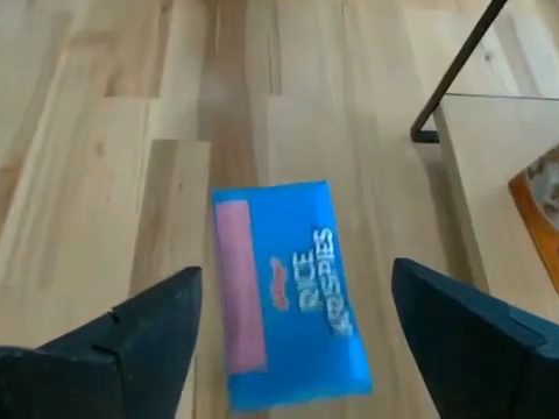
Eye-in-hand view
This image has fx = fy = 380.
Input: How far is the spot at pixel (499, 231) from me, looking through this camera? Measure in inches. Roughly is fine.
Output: Roughly 9 in
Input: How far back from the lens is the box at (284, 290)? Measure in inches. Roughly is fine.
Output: Roughly 5 in
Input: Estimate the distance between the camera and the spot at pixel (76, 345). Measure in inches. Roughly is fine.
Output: Roughly 2 in
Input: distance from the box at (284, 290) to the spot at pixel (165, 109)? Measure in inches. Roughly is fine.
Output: Roughly 9 in
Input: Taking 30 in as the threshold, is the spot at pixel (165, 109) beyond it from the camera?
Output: Nope
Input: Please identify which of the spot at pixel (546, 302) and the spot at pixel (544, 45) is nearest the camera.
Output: The spot at pixel (546, 302)
